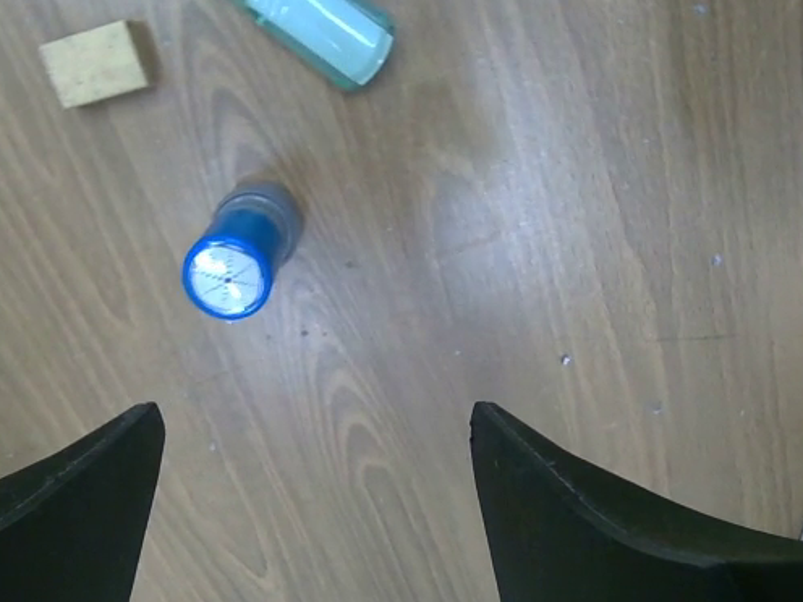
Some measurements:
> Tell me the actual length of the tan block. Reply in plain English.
around 32 millimeters
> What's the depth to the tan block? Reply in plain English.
I'd estimate 215 millimeters.
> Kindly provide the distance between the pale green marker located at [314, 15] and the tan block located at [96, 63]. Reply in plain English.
Around 77 millimeters.
